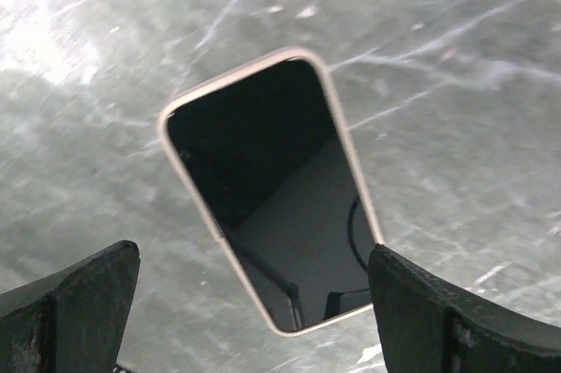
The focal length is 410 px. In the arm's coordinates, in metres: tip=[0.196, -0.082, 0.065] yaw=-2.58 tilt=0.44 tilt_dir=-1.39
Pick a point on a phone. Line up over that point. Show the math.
Phone: pixel (253, 129)
Where the gripper would land: (235, 182)
Offset right in the picture ≈ 0.009 m
Offset up in the picture ≈ 0.026 m
Picture right, in the arm's axes = (cos(yaw), sin(yaw)) = (cos(-2.58), sin(-2.58)) = (-0.846, -0.533)
Picture up, in the arm's axes = (-sin(yaw), cos(yaw)) = (0.533, -0.846)
Move = offset right × picture right + offset up × picture up = 0.009 × (-0.846, -0.533) + 0.026 × (0.533, -0.846) = (0.006, -0.027) m
Goal = tip + move = (0.196, -0.082) + (0.006, -0.027) = (0.202, -0.109) m
Length of the move = √(0.006² + (-0.027)²) = 0.028 m
Already lined up (within 0.02 m)? 0.028 ≥ 0.02, so no
